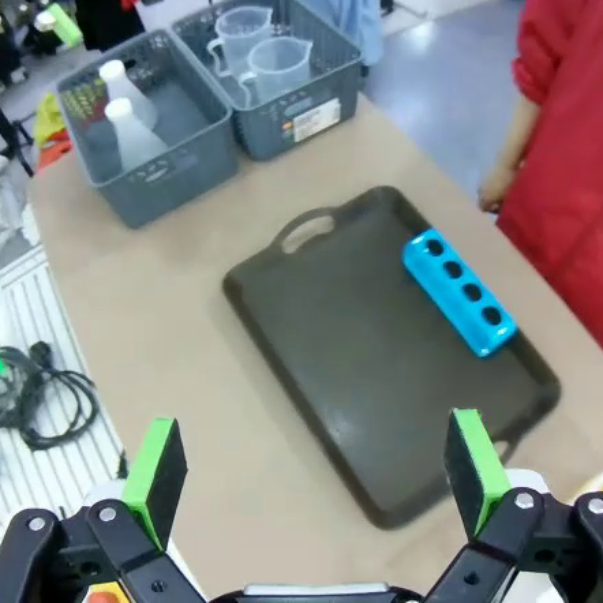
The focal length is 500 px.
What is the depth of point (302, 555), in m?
0.52
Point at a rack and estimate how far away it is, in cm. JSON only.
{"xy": [460, 292], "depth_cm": 58.0}
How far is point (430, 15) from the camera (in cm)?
236.3
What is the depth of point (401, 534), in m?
0.52
